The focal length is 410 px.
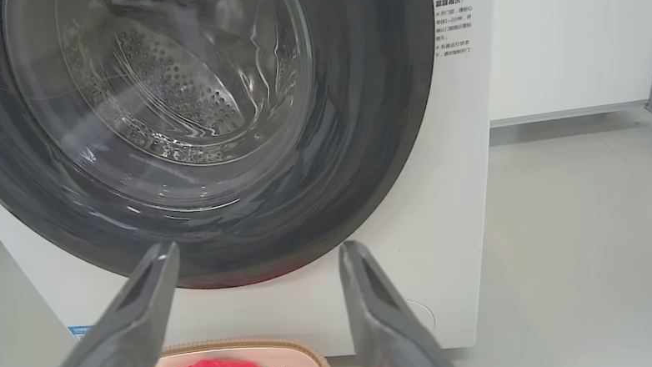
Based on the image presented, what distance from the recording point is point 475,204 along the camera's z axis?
0.508 metres

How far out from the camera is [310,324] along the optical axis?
1.886 feet

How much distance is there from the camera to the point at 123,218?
467 mm

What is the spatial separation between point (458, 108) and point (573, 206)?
0.624 m

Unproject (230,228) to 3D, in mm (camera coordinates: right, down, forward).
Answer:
(-112, 52, 472)

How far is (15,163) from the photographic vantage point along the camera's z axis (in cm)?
43.4

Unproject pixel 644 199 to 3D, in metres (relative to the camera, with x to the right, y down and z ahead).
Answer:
(0.646, 0.037, 0.910)

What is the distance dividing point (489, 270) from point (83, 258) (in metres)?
0.686

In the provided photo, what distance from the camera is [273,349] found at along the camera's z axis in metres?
0.497

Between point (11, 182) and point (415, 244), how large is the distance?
1.606ft

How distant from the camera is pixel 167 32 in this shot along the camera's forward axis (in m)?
0.440

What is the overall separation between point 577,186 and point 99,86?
98.0cm

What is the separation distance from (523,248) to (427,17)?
59.4cm

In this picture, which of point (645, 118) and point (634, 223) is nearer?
point (634, 223)

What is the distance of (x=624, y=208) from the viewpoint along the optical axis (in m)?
0.892

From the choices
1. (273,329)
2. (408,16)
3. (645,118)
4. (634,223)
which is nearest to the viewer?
(408,16)

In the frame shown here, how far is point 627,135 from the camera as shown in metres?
1.159

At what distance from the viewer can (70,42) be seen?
42.7cm

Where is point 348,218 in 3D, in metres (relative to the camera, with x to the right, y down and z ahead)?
(0.025, 0.039, 0.467)

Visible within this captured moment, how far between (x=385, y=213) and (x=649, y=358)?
431 millimetres

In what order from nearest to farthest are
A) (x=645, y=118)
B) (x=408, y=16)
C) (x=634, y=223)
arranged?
(x=408, y=16)
(x=634, y=223)
(x=645, y=118)

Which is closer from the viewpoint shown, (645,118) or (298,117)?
(298,117)

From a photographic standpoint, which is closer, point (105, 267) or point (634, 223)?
point (105, 267)
